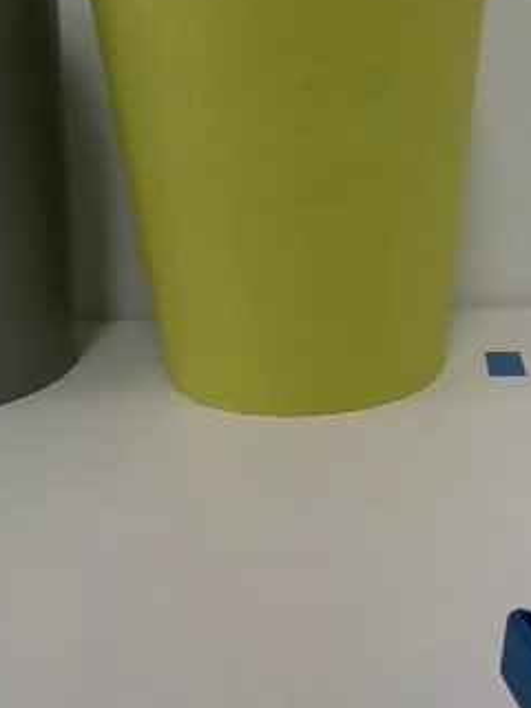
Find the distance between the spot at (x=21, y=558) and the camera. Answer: 325 millimeters
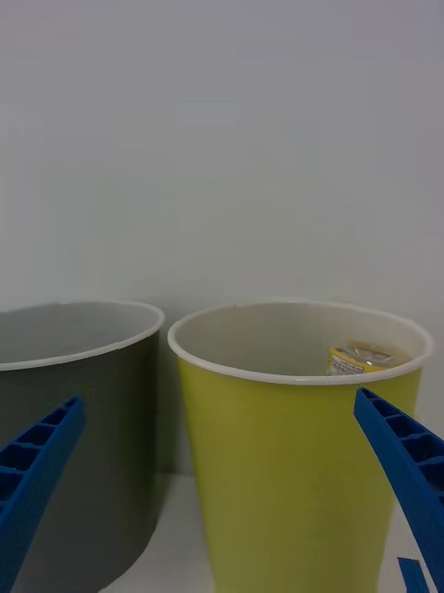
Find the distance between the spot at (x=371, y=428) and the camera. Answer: 135 millimeters
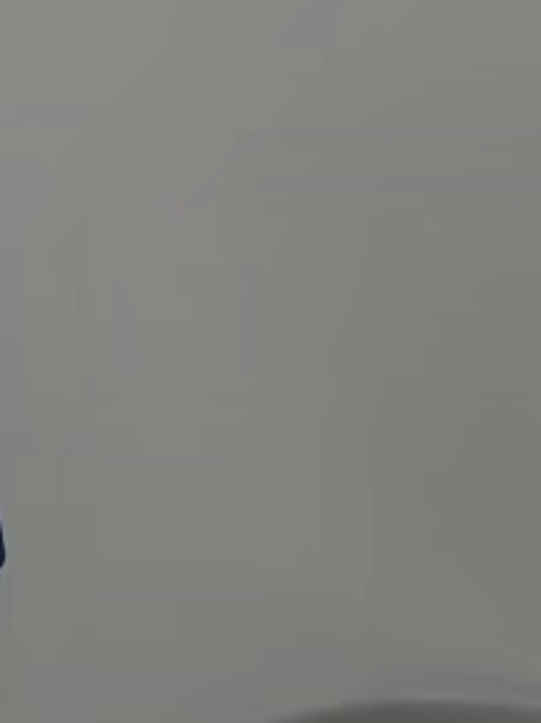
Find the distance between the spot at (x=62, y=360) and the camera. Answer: 367 millimeters
